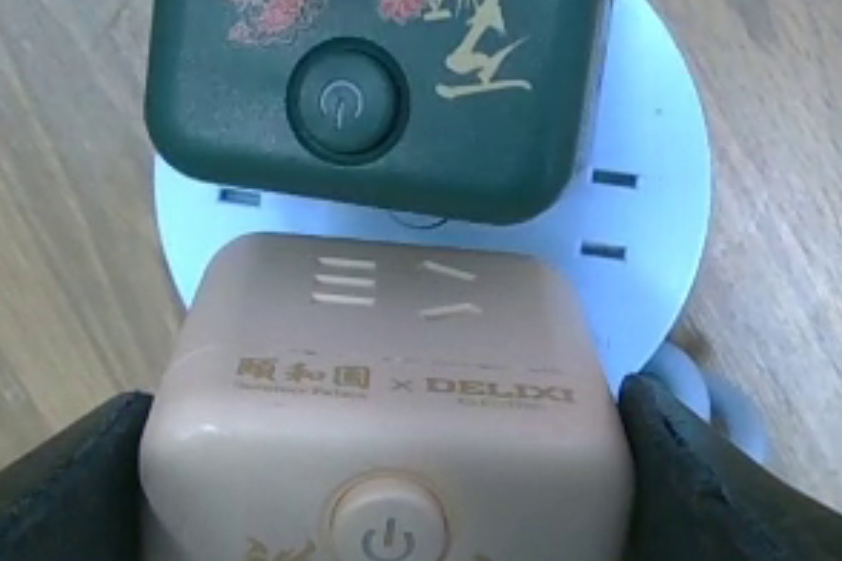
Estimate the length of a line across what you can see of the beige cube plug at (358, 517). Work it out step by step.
True size ≈ 5.3 cm
Endpoints: (146, 505), (621, 533)
Size in pixels = √((621 − 146)² + (533 − 505)²) = 476 px
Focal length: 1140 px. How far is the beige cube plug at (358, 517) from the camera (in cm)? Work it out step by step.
Depth = focal length × true size / size in pixels = 1140 × 5.3 / 476 = 12.7 cm
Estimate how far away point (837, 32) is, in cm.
21.8
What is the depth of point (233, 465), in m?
0.122
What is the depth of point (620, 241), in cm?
19.7
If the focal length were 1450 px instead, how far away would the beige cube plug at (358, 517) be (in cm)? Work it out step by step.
Depth = focal length × true size / size in pixels = 1450 × 5.3 / 476 = 16.1 cm
